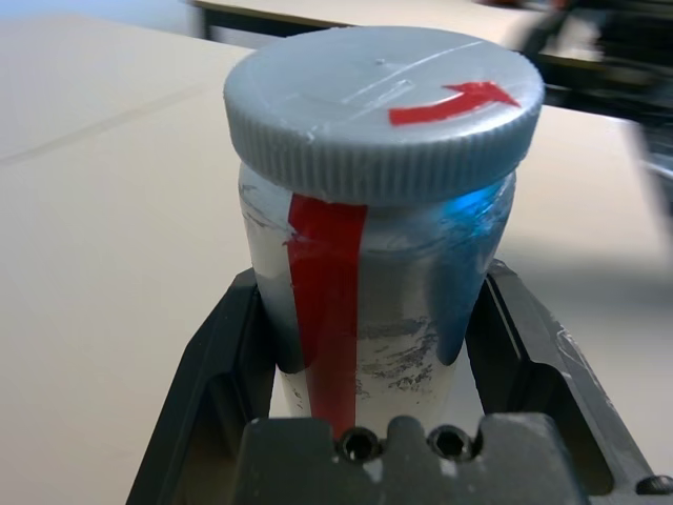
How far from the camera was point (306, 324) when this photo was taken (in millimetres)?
84

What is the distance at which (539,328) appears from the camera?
8.4 cm

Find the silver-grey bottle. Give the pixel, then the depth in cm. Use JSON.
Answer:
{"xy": [404, 305], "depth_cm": 7.7}

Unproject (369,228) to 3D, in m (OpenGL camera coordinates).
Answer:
(0.005, 0.004, -0.066)

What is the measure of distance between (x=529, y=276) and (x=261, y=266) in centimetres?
26.8

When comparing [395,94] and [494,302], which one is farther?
[494,302]

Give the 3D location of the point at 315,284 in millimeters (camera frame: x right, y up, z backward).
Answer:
(-4, -5, -75)

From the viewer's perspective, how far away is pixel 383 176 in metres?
0.058

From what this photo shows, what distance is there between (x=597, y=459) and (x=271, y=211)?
6.6 cm

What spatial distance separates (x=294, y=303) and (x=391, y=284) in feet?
0.067

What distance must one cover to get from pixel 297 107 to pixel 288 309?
0.132 ft

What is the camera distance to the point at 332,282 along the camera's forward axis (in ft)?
0.242

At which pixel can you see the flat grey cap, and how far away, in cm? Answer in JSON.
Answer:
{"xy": [384, 109], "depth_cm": 6.2}

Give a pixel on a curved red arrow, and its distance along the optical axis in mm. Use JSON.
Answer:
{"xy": [454, 103], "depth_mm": 63}

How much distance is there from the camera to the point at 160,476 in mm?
65

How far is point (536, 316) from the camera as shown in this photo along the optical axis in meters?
0.087

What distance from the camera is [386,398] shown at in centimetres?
9.4

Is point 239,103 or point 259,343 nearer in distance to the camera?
point 239,103

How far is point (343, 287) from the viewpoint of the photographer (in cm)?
7.4
